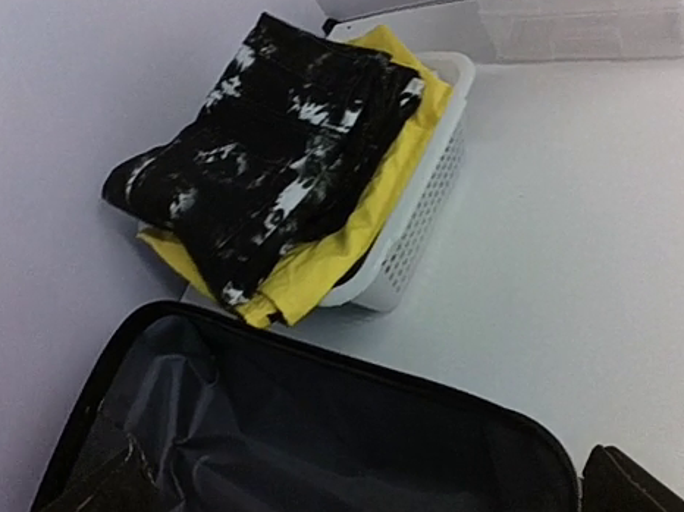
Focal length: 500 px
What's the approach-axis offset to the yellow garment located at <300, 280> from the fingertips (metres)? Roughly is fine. 0.24 metres
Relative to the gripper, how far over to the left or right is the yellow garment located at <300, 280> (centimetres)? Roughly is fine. 5 centimetres left
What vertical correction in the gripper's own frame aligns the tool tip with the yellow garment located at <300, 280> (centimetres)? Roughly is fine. 9 centimetres down
